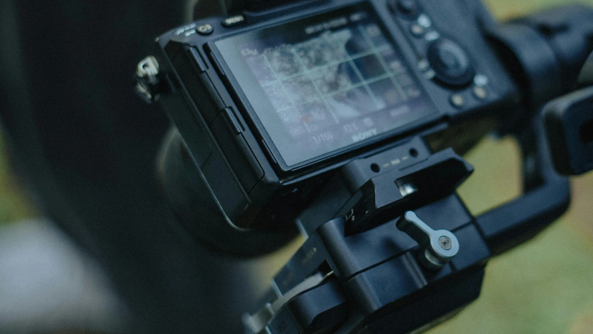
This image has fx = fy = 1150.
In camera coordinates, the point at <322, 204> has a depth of 424 mm.
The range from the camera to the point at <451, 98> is 460 mm.
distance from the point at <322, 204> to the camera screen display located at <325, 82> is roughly 47 mm
